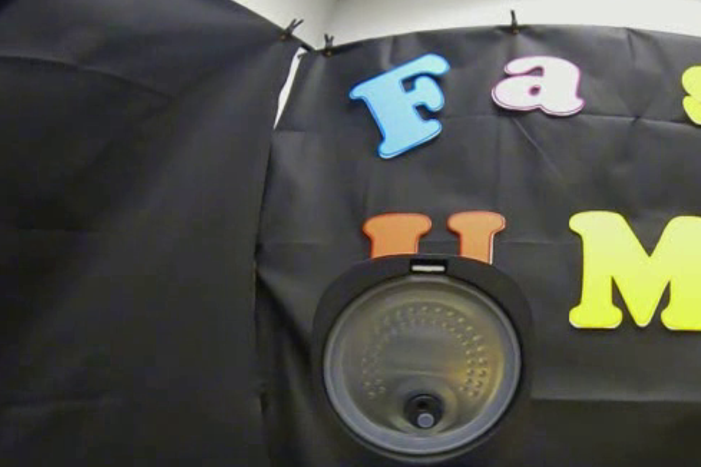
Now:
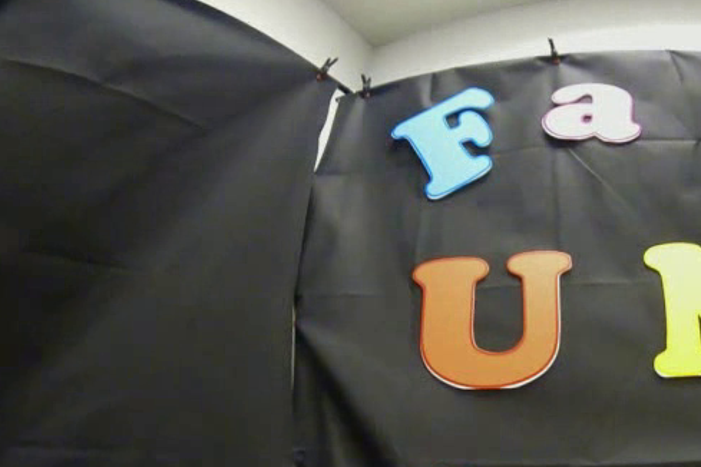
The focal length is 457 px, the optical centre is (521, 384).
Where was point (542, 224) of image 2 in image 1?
[482, 186]
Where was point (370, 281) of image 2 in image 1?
[324, 231]
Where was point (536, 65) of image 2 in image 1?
[495, 34]
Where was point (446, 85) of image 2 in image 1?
[406, 48]
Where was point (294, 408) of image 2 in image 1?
[255, 348]
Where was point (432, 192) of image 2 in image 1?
[383, 152]
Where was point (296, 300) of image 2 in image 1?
[256, 248]
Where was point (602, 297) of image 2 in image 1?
[529, 255]
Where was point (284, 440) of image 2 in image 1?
[247, 377]
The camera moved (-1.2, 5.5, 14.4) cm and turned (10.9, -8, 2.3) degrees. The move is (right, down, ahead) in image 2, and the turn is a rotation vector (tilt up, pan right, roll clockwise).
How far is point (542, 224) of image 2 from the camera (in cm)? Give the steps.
In image 1: (482, 186)
Lens distortion: too large to triangulate
Depth by eye ≈ 87.9 cm
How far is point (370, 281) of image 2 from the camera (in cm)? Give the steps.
In image 1: (324, 231)
Lens distortion: too large to triangulate
Depth by eye ≈ 89.8 cm
